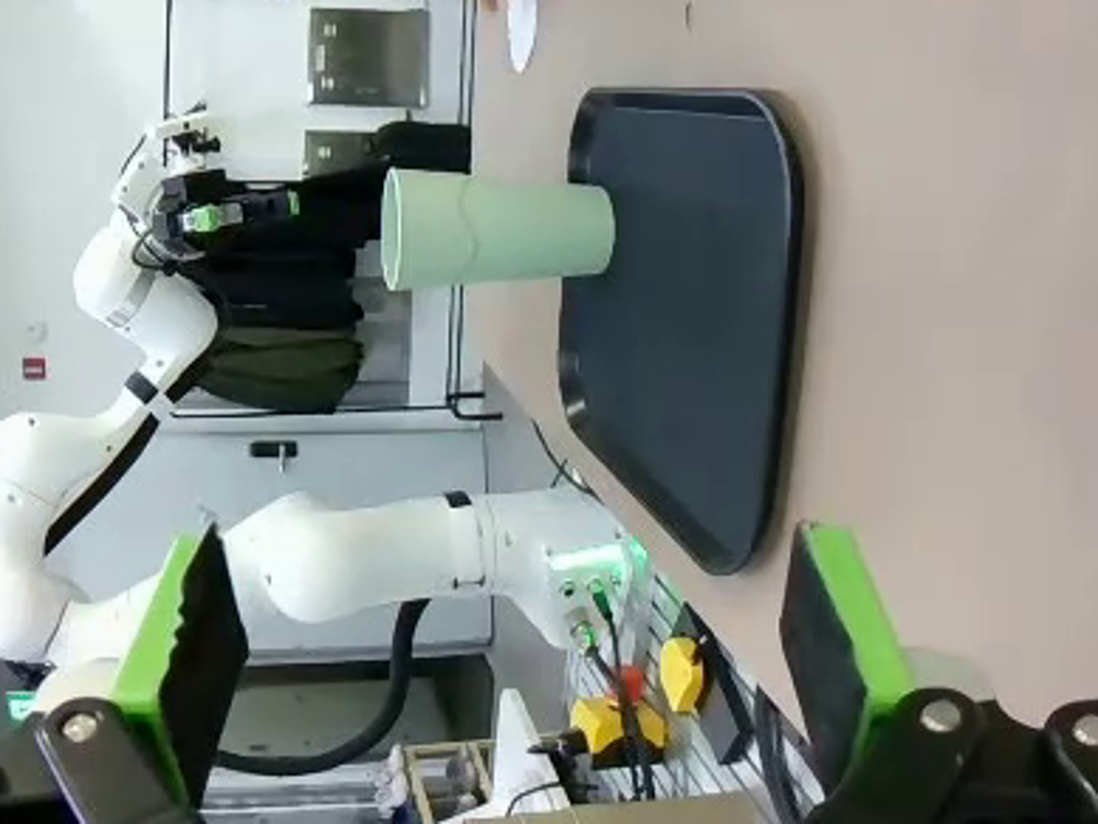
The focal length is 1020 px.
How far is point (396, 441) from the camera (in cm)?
456.6
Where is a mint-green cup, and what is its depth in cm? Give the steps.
Location: (453, 229)
Opposite edges: (498, 182), (498, 280)
Span in pixels = 280 − 182 = 98 px
Physical span ≈ 6.9 cm
Distance = focal length × physical span ÷ span in pixels = 1020 × 6.9 ÷ 98 = 71.8 cm
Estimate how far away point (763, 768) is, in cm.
75.4
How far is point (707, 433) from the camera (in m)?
0.582
